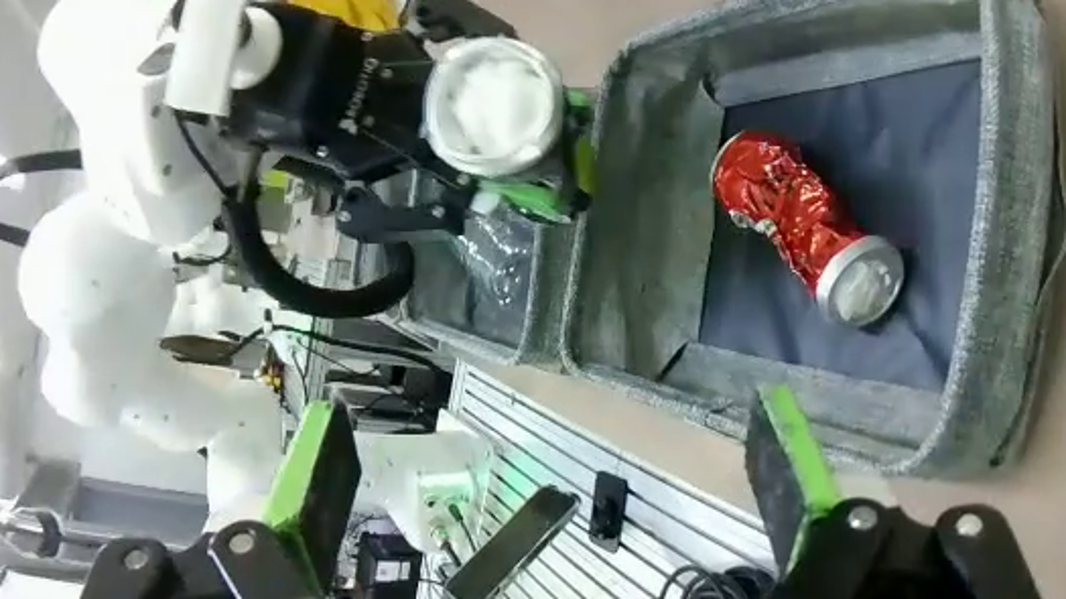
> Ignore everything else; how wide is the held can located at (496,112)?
5.6 cm.
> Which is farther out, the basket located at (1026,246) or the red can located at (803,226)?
The red can.
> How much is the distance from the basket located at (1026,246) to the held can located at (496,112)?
21.5 cm.
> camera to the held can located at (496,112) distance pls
27.8 cm.
